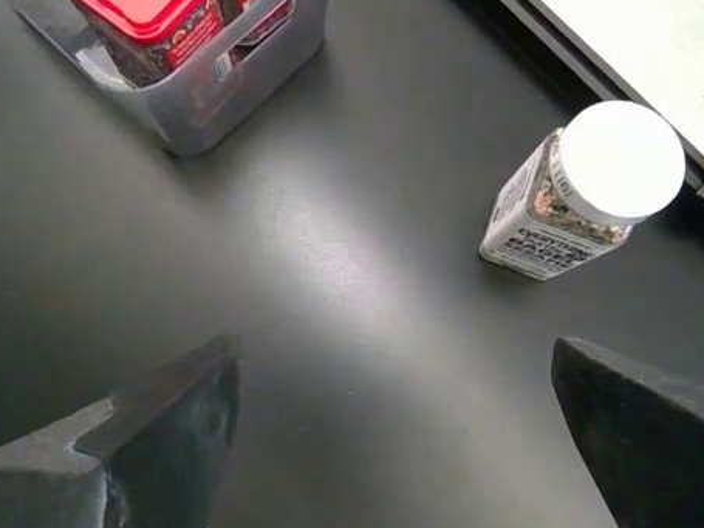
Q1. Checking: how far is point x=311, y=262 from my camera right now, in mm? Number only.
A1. 276

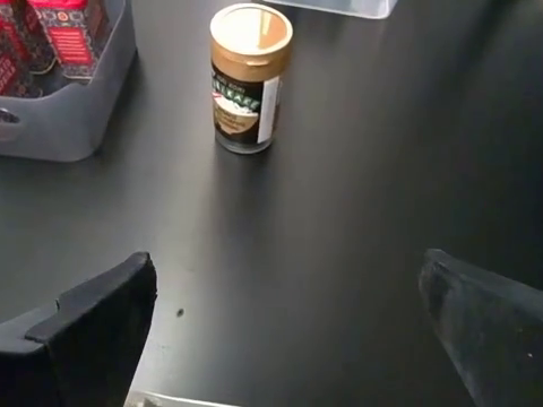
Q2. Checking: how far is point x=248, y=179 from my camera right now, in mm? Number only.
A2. 335

